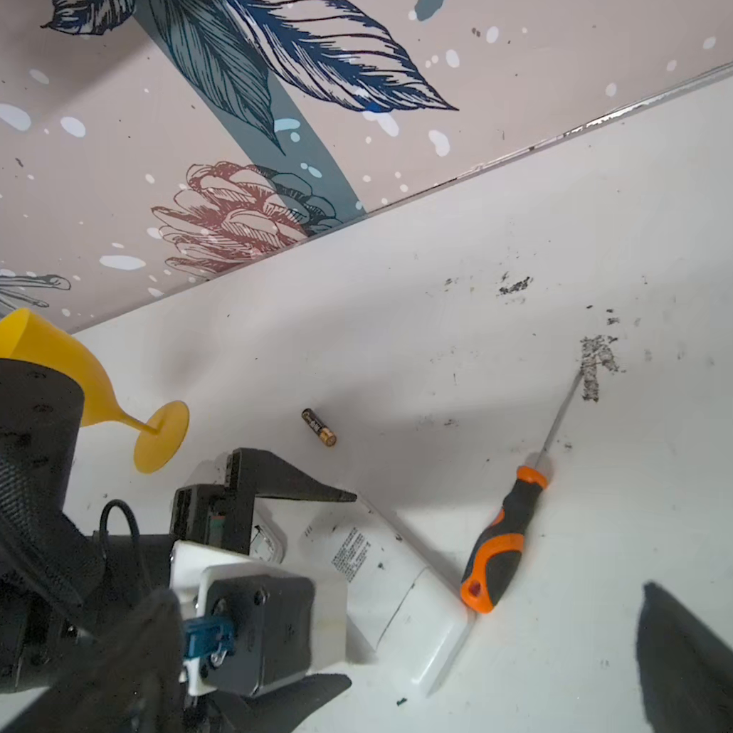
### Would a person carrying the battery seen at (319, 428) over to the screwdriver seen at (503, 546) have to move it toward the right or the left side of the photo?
right

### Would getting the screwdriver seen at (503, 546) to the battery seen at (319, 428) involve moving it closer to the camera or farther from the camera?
farther

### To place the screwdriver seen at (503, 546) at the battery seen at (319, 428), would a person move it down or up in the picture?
up

